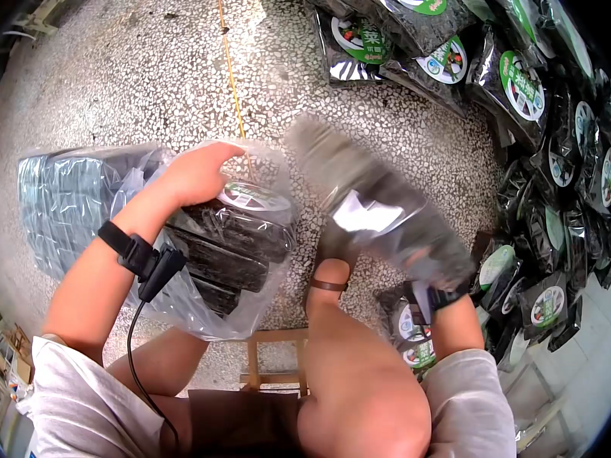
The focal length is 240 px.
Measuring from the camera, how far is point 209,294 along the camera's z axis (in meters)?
0.339

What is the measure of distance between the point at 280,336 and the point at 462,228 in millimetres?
578

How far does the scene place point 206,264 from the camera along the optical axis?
318mm

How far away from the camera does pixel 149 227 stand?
0.640 ft

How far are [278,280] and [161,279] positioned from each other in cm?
34.3

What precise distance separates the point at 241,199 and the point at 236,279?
0.389 ft

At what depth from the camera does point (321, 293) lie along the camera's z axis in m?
0.465

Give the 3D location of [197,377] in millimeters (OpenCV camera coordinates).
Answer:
(-429, 594, 728)

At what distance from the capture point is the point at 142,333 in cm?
62.5

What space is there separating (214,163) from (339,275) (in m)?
0.354

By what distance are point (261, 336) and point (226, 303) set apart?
0.274m

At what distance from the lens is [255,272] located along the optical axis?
1.080 feet

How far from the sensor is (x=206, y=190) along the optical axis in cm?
24.6

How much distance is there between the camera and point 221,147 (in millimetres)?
277

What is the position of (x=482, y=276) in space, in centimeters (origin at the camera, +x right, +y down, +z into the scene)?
(51.0, 12.6, 51.9)

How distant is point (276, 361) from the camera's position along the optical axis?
0.674m

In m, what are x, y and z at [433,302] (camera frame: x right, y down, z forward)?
(0.191, 0.105, 0.298)
